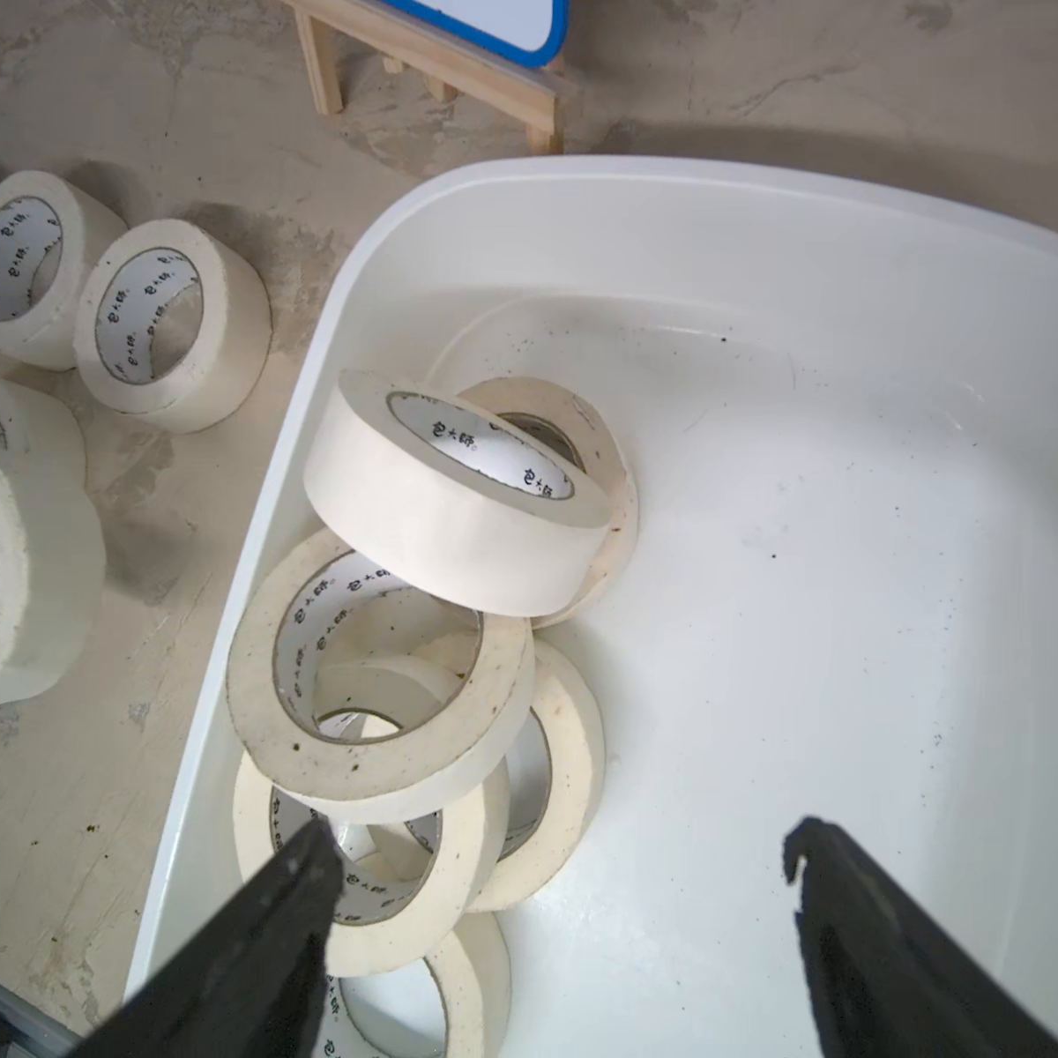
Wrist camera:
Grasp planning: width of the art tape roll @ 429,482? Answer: About 10.4 cm.
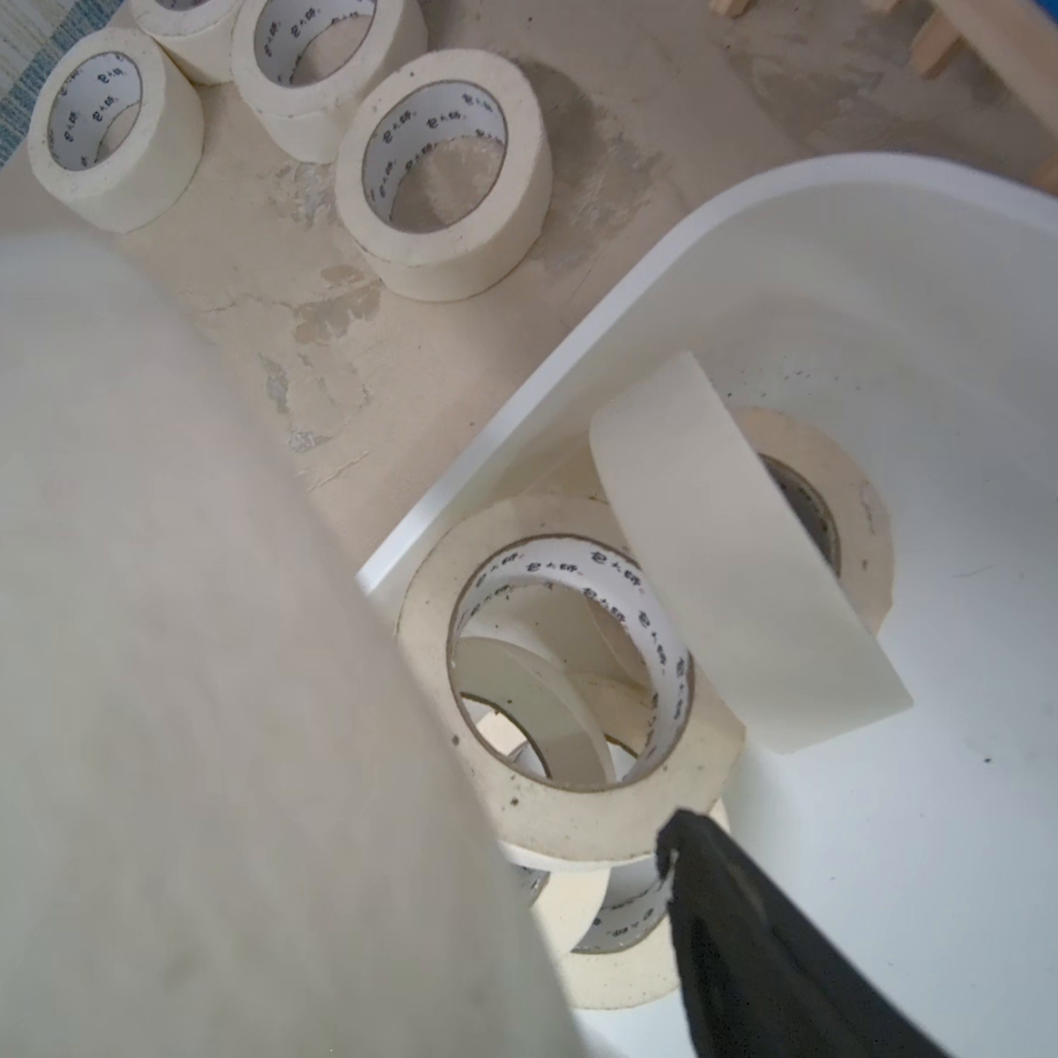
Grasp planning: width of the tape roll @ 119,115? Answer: About 12.2 cm.
